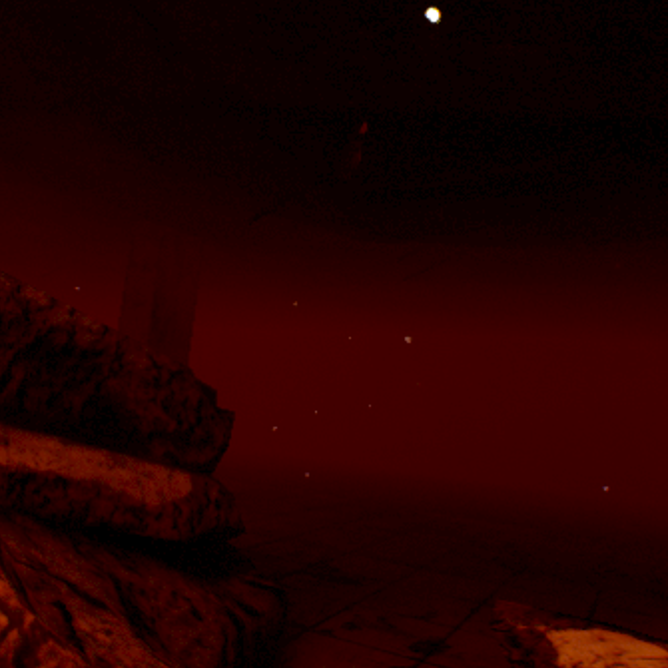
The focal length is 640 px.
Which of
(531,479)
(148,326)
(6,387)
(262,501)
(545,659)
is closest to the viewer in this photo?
(545,659)

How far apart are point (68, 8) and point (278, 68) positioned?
849mm

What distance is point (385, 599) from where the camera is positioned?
369cm

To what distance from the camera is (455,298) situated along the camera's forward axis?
28.6ft

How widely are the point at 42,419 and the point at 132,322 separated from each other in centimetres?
391

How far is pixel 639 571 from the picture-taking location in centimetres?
515

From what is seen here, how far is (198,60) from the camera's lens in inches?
97.6

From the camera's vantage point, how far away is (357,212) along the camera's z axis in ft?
11.6

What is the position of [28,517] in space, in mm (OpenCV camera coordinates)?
(-839, 495, 1769)

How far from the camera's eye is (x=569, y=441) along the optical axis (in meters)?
11.3

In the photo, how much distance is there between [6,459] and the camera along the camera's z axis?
1769 mm

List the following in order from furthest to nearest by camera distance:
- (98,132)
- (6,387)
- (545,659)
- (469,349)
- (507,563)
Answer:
1. (469,349)
2. (507,563)
3. (98,132)
4. (6,387)
5. (545,659)

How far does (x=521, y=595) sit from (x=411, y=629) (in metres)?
1.16

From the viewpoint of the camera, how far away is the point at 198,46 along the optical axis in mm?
2331

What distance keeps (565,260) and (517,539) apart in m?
2.61

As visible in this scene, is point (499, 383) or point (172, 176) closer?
point (172, 176)

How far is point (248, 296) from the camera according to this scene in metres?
10.1

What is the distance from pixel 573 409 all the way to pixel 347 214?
9.03 meters

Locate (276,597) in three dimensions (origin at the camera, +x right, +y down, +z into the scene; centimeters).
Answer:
(-23, 100, 253)

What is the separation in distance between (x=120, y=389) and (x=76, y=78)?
1727mm

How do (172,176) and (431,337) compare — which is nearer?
(172,176)

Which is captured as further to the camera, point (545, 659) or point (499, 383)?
point (499, 383)

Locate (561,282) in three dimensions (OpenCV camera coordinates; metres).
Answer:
(2.45, -0.59, 6.93)
